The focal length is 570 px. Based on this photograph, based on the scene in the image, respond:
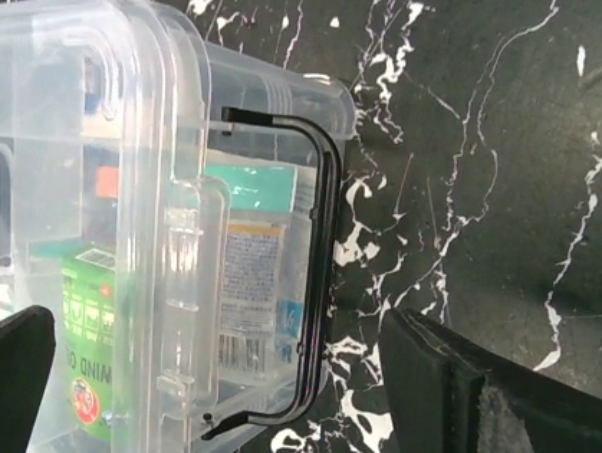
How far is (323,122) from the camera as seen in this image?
235 mm

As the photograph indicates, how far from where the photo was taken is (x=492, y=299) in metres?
0.233

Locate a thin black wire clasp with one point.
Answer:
(319, 249)

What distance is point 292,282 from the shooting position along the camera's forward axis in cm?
25.1

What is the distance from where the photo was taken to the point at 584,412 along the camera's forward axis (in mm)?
79

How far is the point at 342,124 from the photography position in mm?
248

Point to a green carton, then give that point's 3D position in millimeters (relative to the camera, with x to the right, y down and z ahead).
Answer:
[88, 335], at (-67, 34, 170)

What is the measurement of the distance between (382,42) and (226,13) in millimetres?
89

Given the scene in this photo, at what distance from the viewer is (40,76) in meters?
0.168

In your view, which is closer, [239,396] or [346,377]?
[239,396]

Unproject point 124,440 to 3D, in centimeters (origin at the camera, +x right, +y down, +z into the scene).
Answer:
(-5.3, 6.4, 16.3)

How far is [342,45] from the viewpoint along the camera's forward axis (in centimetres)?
25.9

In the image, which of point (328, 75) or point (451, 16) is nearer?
point (451, 16)

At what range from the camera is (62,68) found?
0.162 metres

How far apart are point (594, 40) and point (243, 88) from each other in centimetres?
12.5

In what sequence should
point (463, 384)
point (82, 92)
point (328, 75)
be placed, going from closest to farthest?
point (463, 384) → point (82, 92) → point (328, 75)

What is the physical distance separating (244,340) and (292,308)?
0.025 m

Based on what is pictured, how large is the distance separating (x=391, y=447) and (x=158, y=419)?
0.134m

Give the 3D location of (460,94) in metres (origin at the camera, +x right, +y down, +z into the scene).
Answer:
(0.063, -0.052, 0.234)
